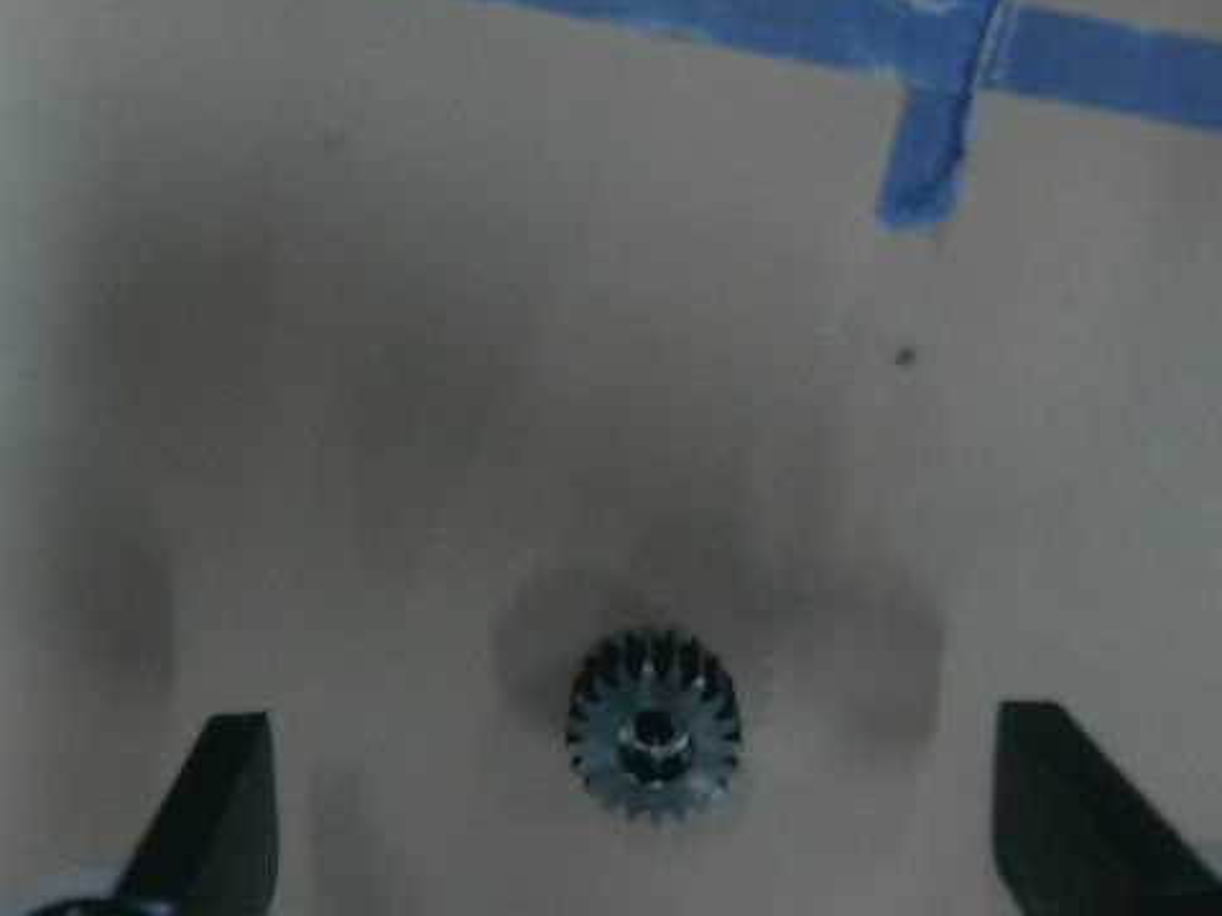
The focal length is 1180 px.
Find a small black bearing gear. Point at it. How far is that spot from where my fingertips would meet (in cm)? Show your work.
Where the fingertips would meet: at (626, 731), depth ≈ 16.0 cm
Small black bearing gear: at (656, 731), depth ≈ 15.0 cm
Forward = object depth - fingertip depth = 15.0 - 16.0 = -1.0 cm
Right of the fingertips ≈ 0.3 cm
Down from the fingertips ≈ -0.4 cm
Total distance = √(forward² + right² + down²) = √((-1.0)² + 0.3² + (-0.4)²) = 1.1 cm
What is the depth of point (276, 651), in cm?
15.8
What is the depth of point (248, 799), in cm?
13.3
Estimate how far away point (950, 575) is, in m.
0.15
